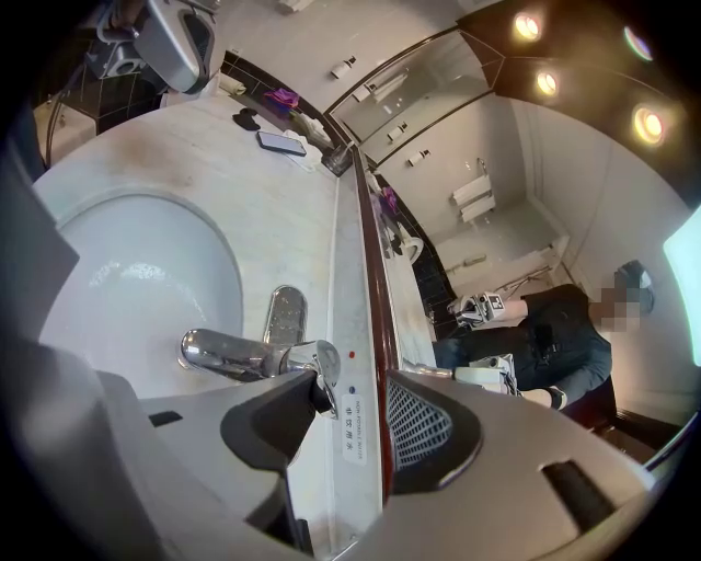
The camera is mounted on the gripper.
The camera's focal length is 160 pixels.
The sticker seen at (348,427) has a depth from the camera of 189 millimeters.
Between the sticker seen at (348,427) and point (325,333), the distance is 159 millimeters.
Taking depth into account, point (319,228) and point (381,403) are 395 millimeters apart.
